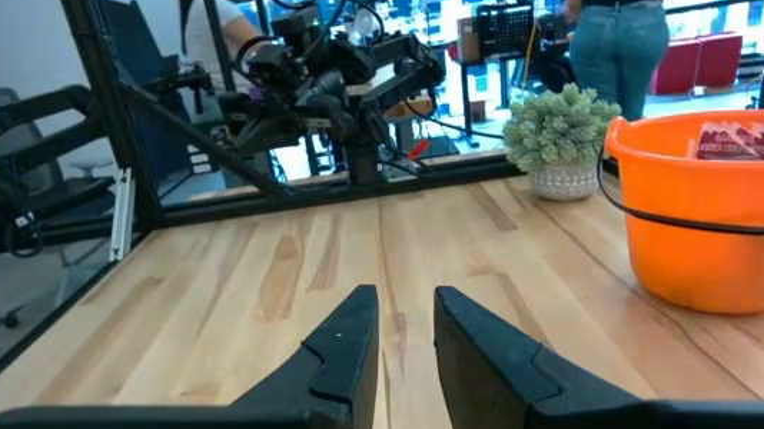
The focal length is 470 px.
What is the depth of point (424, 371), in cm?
35.6
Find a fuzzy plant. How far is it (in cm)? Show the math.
Location: (554, 130)
Edge pixels: (557, 95), (568, 163)
Size in pixels = sqrt((568 - 557)**2 + (163 - 95)**2) = 69 px
True size ~ 8.5 cm
Distance from the camera = focal length * true size / size in pixels = 470 * 8.5 / 69 = 57.9 cm
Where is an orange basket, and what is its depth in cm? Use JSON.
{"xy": [728, 220], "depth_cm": 30.6}
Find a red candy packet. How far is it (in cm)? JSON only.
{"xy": [733, 142], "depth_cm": 40.3}
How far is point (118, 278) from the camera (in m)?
0.608
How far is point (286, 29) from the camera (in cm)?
57.7
